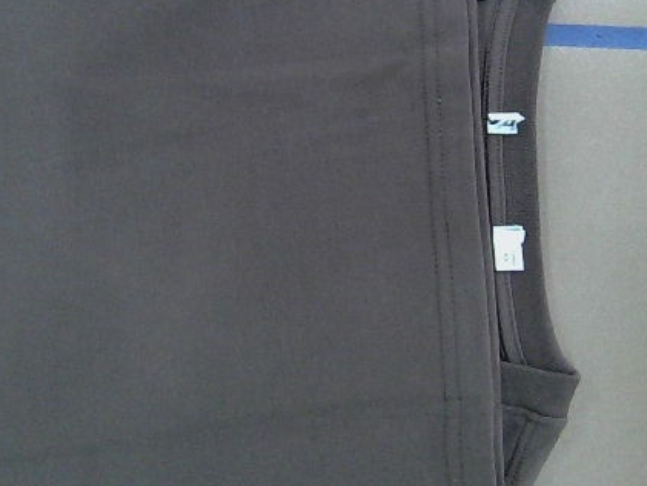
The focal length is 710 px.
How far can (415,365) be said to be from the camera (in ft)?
1.003

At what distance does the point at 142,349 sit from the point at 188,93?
118 mm

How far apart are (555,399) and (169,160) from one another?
0.197m

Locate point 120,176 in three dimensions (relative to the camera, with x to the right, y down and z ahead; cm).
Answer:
(-9.3, -3.1, 32.5)

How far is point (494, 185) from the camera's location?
0.305 metres

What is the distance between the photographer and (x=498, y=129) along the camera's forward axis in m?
0.304

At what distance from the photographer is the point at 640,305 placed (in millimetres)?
298

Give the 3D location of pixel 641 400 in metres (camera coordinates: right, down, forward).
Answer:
(0.132, 0.065, 0.298)

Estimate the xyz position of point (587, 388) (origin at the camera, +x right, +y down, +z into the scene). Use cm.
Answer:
(11.1, 6.1, 30.0)

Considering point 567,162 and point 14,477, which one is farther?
point 14,477

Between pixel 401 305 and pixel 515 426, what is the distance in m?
0.069

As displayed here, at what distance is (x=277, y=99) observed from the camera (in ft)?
1.039

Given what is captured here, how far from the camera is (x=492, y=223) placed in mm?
305

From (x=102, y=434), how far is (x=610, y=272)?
23.2cm

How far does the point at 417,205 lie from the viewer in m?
0.308

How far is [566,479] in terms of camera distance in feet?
0.987

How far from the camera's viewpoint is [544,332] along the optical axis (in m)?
0.302

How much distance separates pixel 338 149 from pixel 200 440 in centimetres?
14.1

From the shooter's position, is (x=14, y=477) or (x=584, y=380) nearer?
(x=584, y=380)

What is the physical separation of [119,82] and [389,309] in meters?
0.162
